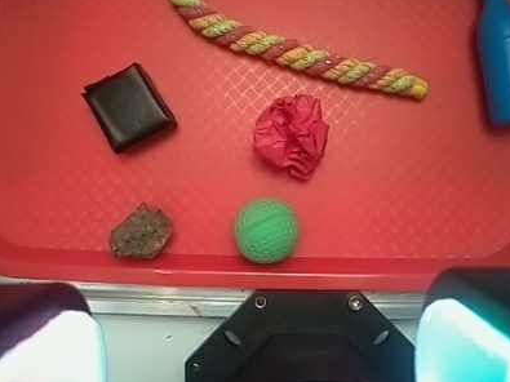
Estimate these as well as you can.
Prompt: open gripper how much for the grey-brown rock (meters)?
Response: 0.041

Prompt: The wrinkly red wad — how wide is it in reality (meters)?
Response: 0.047

Prompt: What gripper opening do I need for the ball (meters)?
Response: 0.041

Prompt: Distance of the black block from the lens (meters)?
Response: 0.274

